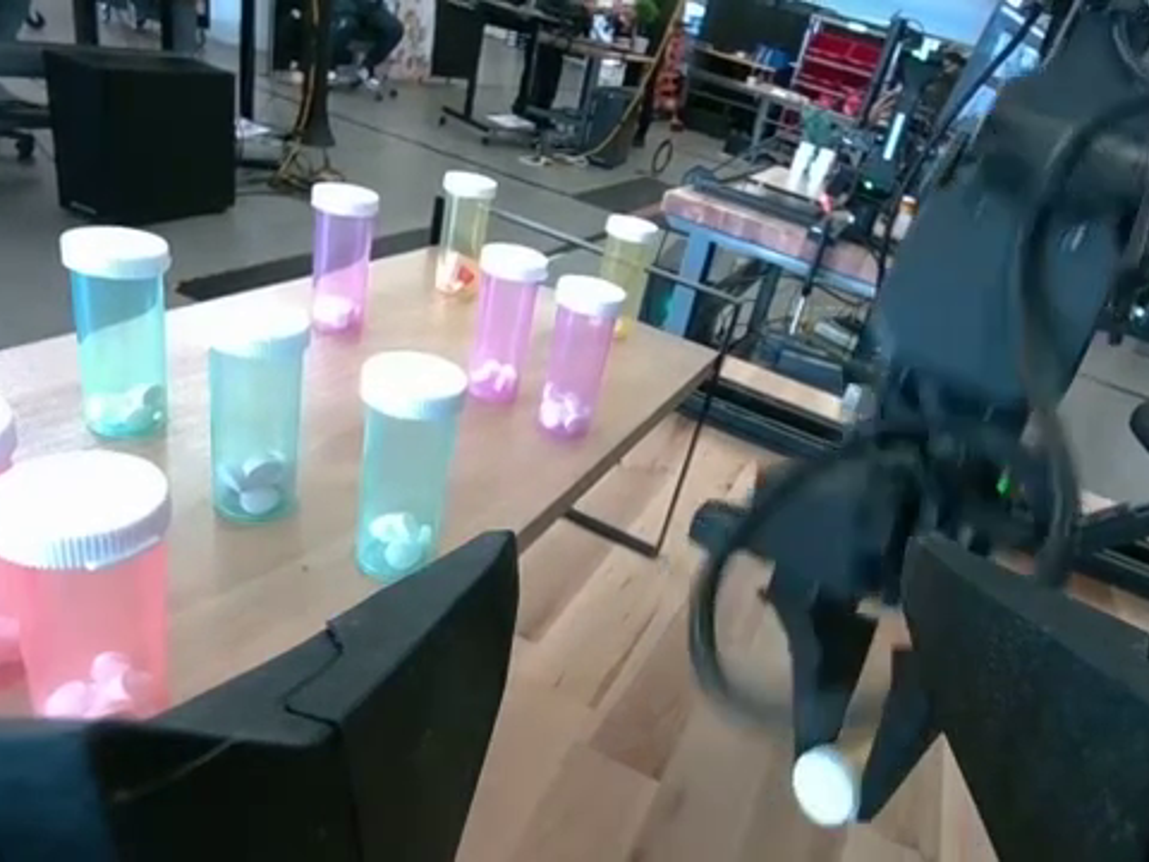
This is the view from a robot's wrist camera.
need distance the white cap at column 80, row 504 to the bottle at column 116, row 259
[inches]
Somewhere around 5 inches.

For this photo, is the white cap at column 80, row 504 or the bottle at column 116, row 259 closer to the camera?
Pretty sure it's the white cap.

